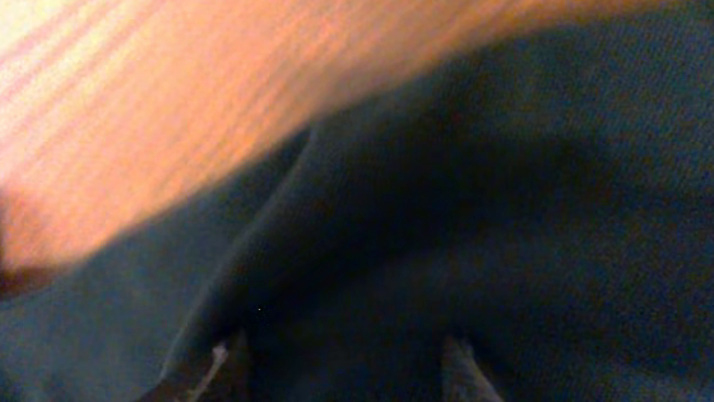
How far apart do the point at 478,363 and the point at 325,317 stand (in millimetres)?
41

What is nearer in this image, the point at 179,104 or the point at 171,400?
the point at 171,400

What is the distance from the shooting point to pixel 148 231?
125mm

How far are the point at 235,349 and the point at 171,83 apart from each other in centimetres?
9.2

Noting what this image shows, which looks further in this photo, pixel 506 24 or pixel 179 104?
pixel 179 104

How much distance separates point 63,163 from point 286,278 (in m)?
0.104

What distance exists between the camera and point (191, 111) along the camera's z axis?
12.9 cm

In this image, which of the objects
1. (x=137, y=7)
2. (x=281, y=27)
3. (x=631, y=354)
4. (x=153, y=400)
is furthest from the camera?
(x=137, y=7)

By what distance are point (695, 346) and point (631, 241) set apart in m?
0.023

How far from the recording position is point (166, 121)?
0.434ft

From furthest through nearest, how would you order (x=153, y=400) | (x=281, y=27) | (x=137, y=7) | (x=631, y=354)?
(x=137, y=7), (x=281, y=27), (x=631, y=354), (x=153, y=400)

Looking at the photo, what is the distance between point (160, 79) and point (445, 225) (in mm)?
104

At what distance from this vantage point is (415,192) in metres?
0.099

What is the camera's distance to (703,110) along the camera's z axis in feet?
0.281

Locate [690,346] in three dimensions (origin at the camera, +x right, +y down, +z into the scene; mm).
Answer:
(66, 29, 83)

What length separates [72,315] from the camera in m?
0.132

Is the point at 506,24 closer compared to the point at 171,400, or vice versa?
the point at 171,400

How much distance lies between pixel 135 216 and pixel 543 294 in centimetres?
12.1

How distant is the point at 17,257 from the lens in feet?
0.495

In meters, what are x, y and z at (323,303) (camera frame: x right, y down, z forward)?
(-0.009, 0.026, 0.104)

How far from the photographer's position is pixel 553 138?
3.65 inches

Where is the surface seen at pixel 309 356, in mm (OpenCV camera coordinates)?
(-12, 39, 104)

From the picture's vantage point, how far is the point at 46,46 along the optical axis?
156mm
